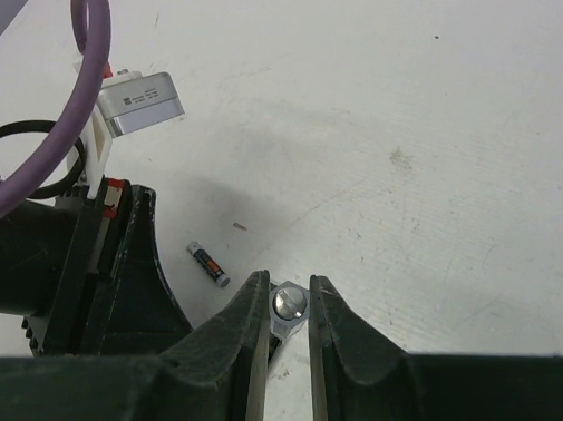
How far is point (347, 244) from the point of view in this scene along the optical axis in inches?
12.00

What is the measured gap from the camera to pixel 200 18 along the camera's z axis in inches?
17.35

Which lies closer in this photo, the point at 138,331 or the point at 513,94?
the point at 138,331

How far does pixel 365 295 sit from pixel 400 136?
12.4cm

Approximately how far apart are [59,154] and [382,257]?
0.703ft

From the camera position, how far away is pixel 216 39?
422 mm

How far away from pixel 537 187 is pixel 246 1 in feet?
1.028

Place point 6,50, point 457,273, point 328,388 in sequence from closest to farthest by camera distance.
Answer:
point 328,388 < point 457,273 < point 6,50

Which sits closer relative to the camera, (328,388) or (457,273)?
(328,388)

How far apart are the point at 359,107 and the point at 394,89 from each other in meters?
0.031

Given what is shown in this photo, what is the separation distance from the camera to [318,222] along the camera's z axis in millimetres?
318

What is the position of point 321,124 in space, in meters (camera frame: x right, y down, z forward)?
(0.032, -0.068, 0.352)

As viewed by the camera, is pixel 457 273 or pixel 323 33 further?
pixel 323 33

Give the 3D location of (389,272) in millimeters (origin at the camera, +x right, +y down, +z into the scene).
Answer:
(72, 41, 289)

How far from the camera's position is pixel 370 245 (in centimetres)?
30.0

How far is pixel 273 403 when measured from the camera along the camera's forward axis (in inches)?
10.78

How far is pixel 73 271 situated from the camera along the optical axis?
0.664 ft

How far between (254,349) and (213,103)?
33.3 centimetres

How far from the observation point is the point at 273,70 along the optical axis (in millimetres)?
388

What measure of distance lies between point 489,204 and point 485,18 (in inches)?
6.52

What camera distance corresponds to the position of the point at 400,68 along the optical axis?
35.4 cm

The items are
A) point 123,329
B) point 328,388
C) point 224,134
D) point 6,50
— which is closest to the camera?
point 328,388

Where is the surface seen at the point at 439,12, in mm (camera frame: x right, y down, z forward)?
(133, -165, 367)
